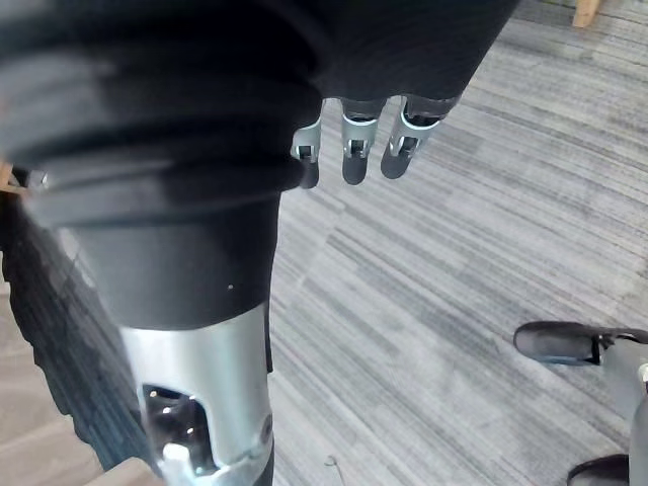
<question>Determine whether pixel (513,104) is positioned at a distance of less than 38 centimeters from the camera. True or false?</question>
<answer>false</answer>
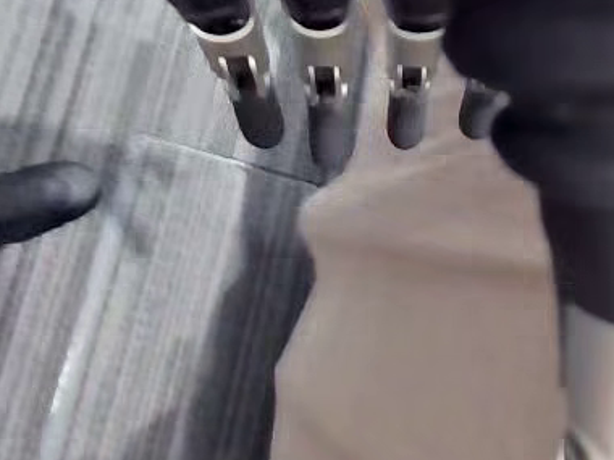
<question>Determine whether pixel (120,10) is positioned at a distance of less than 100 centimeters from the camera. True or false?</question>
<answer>true</answer>
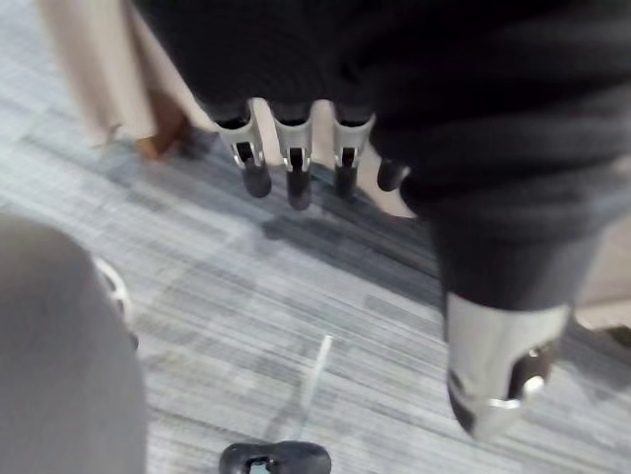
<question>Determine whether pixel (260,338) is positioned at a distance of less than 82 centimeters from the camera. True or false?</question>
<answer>true</answer>
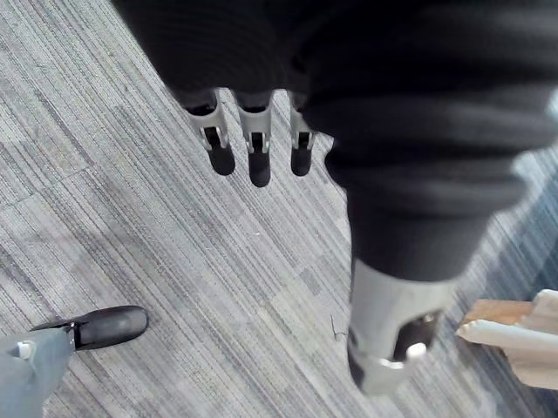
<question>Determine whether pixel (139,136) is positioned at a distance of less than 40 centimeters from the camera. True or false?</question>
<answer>false</answer>
